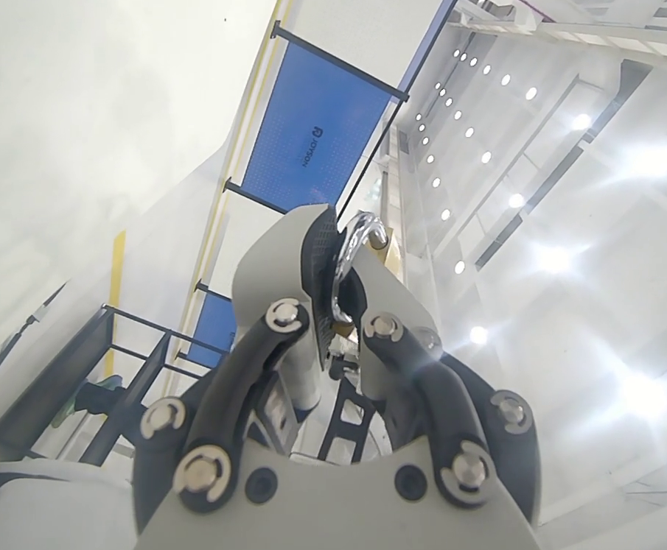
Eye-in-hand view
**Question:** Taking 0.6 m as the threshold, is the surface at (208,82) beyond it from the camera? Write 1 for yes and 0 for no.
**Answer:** 0

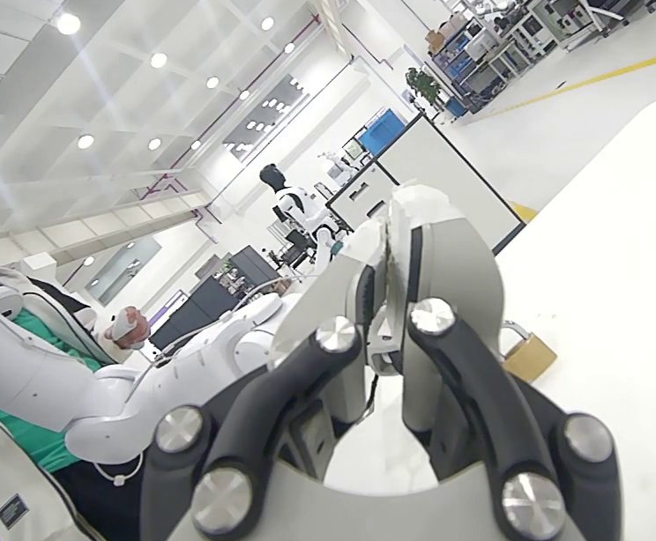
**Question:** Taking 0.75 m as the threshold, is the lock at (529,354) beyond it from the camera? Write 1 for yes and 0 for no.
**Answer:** 0

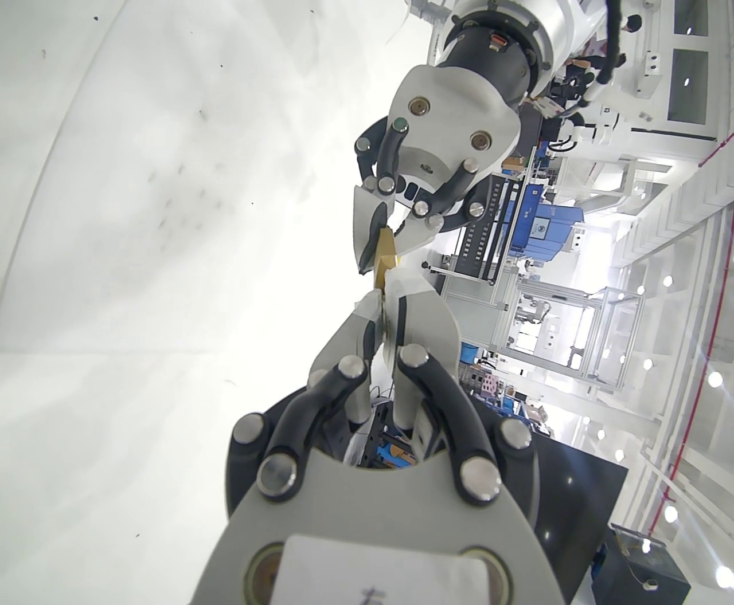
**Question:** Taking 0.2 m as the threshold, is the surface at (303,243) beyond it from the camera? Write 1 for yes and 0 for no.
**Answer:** 1

